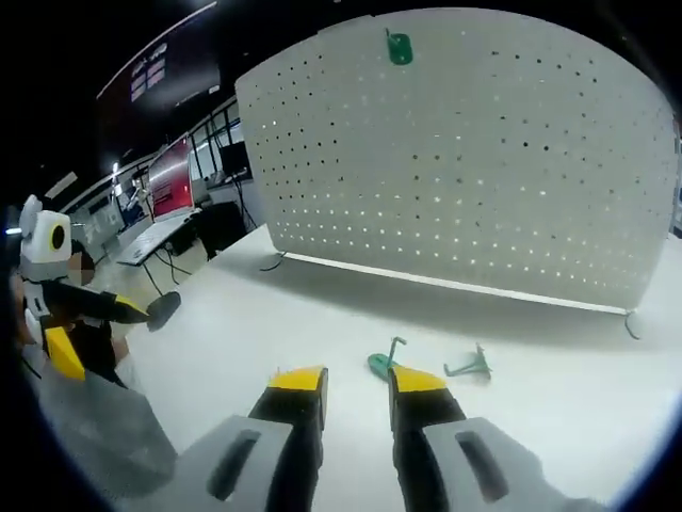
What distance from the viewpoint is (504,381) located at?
16.6cm

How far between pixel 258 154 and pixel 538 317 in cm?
49.7

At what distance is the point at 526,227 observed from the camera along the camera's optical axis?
0.673ft

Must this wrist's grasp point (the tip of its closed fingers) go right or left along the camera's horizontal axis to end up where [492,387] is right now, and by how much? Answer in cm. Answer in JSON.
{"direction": "right", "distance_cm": 12.5}

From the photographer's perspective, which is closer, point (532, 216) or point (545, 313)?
point (532, 216)

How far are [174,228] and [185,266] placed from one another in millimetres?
2577

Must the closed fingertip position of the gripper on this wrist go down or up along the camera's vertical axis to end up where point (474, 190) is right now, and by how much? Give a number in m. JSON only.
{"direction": "up", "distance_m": 0.135}

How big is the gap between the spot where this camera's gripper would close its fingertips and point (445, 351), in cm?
13.2

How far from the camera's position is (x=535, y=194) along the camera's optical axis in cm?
18.1

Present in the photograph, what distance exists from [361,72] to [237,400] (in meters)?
0.40

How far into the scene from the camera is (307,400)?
68 millimetres

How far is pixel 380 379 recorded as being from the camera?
0.20 m

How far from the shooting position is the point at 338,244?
36.0 cm

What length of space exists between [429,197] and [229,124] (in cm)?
568.7

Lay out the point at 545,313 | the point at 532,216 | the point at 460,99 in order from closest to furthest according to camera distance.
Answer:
the point at 460,99 → the point at 532,216 → the point at 545,313

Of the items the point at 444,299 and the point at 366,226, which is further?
the point at 366,226

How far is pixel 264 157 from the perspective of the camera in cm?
32.9

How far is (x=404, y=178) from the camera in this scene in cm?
25.2

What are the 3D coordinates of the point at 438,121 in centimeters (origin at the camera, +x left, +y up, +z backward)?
(-9.0, 15.1, -19.5)

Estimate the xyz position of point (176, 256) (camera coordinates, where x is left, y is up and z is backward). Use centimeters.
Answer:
(282.7, 8.6, -275.8)

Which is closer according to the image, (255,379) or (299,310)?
(255,379)

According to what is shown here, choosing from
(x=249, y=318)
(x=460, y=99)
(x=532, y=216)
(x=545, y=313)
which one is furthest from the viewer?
(x=249, y=318)

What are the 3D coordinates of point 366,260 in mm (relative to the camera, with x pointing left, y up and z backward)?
(-18, 2, -351)

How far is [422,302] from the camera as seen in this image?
28.6 centimetres

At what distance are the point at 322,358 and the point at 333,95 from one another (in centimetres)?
31.7

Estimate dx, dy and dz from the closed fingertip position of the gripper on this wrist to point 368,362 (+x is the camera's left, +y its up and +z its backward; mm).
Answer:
(-3, -51, -95)

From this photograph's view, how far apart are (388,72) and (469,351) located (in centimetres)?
32.3
